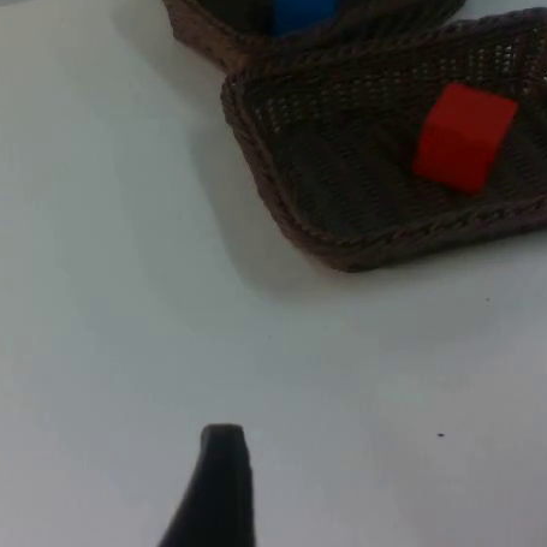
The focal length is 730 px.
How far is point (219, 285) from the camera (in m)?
0.502
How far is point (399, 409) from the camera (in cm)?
43.8
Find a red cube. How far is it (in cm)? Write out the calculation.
Position in the image: (464, 136)
Endpoints: (444, 182), (481, 90)
Span in the image = √((481 − 444)² + (182 − 90)²) = 99 px
Actual span ≈ 6.7 cm
Distance from the camera = focal length × actual span / span in the image = 730 × 6.7 / 99 = 49.4 cm
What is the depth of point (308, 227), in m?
0.444
